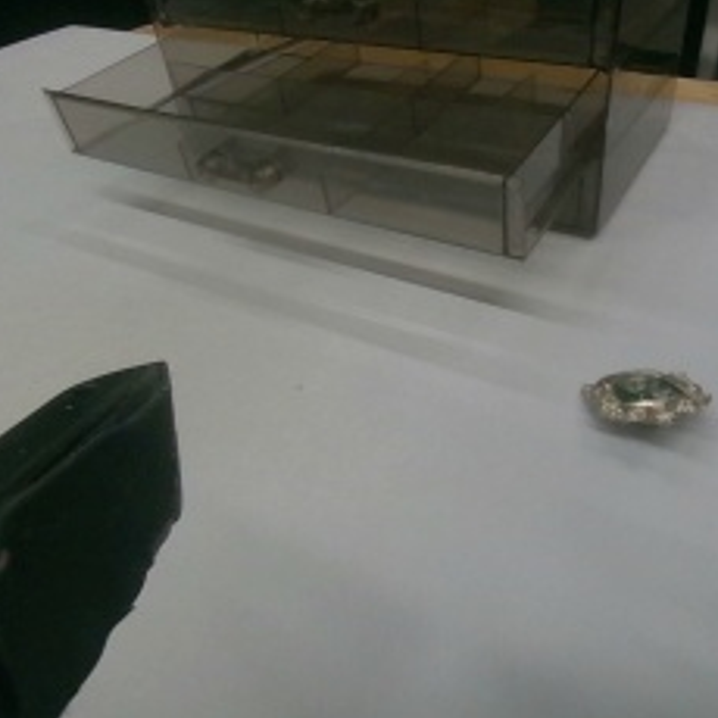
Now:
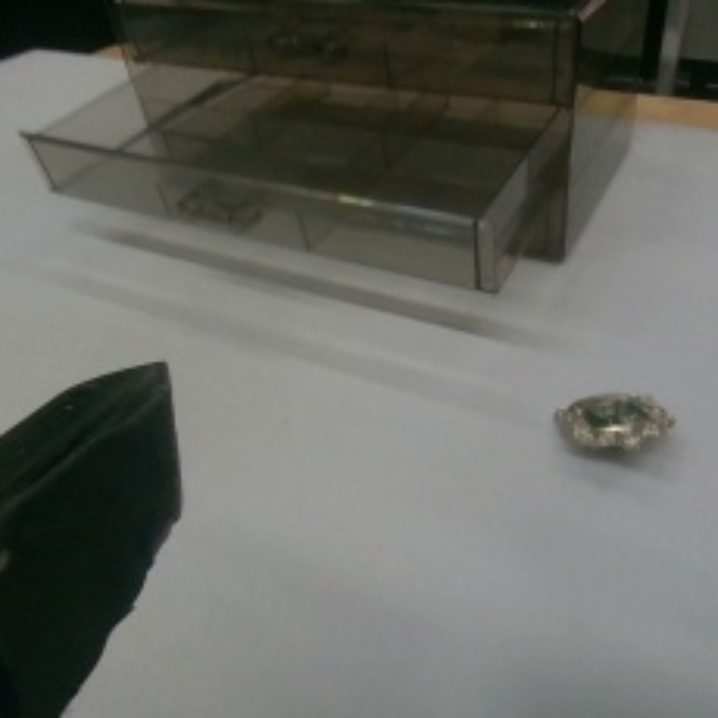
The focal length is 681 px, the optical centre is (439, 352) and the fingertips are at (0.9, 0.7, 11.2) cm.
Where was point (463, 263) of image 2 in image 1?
[490, 228]
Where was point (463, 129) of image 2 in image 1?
[495, 96]
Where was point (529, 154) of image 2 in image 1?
[563, 117]
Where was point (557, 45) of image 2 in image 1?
[597, 4]
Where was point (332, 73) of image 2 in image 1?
[362, 35]
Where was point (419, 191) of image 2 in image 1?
[447, 154]
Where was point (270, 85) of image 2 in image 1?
[299, 54]
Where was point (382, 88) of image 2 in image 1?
[413, 52]
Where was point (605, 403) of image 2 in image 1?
[637, 378]
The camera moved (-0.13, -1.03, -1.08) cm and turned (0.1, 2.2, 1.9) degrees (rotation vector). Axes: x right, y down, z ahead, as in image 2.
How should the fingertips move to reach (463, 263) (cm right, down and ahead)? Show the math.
Same point in image 1: (490, 228)
Lens distortion: small
With the camera's turn undone = (490, 228) rotated by (-0.1, -2.2, -1.9) degrees = (460, 228)
Disparity in y = 228 - 263 = -35 px
Pixels from centre = 228 - 352 = -124 px
Depth = (focal length × move down - pixels from centre × move ahead) / disparity = (681 × (-1.03) - (-124) × (-1.08)) / (-35) = (-701.43 - 133.92) / (-35) = -835.35 / (-35) = 23.9 cm
Right of the camera = (x - centre x) × depth / focal length = (463 - 439) × 23.9 / 681 = 0.8 cm
Down from the camera = (y - centre y) × depth / focal length = (263 - 352) × 23.9 / 681 = -3.1 cm
From the fingertips = (right, down, depth) - fingertips = (0.8, -3.1, 23.9) - (0.9, 0.7, 11.2) = (-0.1, -3.8, 12.7) cm
If I closed now, would that point be between the fingertips? no
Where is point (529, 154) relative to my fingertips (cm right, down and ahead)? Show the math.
Same point in image 1: (563, 117)
Lens distortion: small
With the camera's turn undone = (563, 117) rotated by (-0.1, -2.2, -1.9) degrees = (528, 116)
Disparity in y = 116 - 154 = -38 px
Pixels from centre = 116 - 352 = -236 px
Depth = (focal length × move down - pixels from centre × move ahead) / disparity = (681 × (-1.03) - (-236) × (-1.08)) / (-38) = (-701.43 - 254.88) / (-38) = -956.31 / (-38) = 25.2 cm
Right of the camera = (x - centre x) × depth / focal length = (529 - 439) × 25.2 / 681 = 3.3 cm
Down from the camera = (y - centre y) × depth / focal length = (154 - 352) × 25.2 / 681 = -7.3 cm
From the fingertips = (right, down, depth) - fingertips = (3.3, -7.3, 25.2) - (0.9, 0.7, 11.2) = (2.4, -8.0, 14.0) cm
If I closed now, would that point be between the fingertips? no
